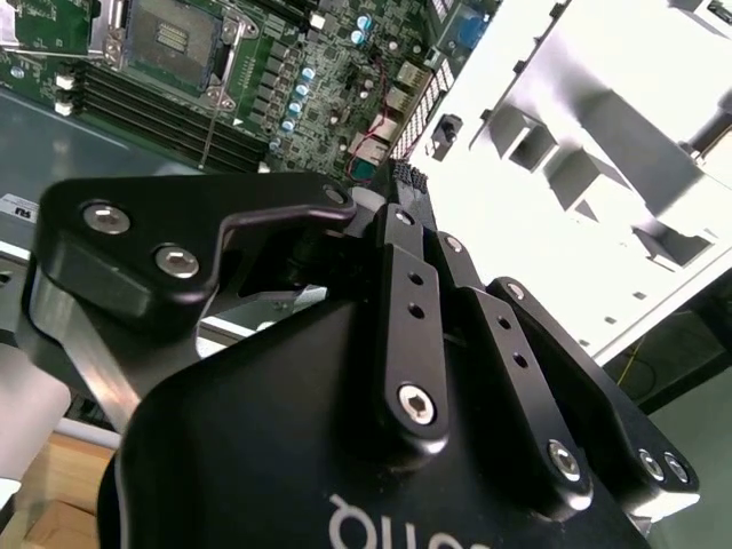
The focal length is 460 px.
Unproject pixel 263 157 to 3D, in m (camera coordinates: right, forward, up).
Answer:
(-0.077, 0.348, 0.089)

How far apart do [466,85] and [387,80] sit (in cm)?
15.2

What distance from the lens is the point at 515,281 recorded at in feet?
0.444

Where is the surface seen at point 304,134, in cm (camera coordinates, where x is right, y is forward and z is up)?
(-4.4, 34.1, 10.4)

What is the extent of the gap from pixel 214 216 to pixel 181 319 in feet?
0.079

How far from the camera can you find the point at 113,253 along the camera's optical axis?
0.069m

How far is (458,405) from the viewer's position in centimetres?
8.7

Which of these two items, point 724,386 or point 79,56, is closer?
point 79,56

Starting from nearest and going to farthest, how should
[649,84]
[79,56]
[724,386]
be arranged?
[79,56]
[649,84]
[724,386]

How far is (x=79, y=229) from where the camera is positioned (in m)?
0.070

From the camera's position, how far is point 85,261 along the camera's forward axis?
69mm

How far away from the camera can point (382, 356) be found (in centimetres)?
7.5

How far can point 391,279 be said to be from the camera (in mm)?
95

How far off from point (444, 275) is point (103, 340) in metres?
0.082

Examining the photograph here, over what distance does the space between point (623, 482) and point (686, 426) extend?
2073 millimetres

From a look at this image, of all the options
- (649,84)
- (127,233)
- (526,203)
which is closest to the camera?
(127,233)

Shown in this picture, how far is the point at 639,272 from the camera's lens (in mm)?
434

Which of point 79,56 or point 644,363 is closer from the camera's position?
point 79,56

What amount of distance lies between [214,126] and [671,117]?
34.1 cm

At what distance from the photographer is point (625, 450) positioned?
9.1 centimetres

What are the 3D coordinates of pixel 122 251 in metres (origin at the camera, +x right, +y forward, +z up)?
(-0.038, 0.071, 0.003)

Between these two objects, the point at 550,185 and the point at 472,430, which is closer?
the point at 472,430

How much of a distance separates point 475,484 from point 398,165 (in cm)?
12.1
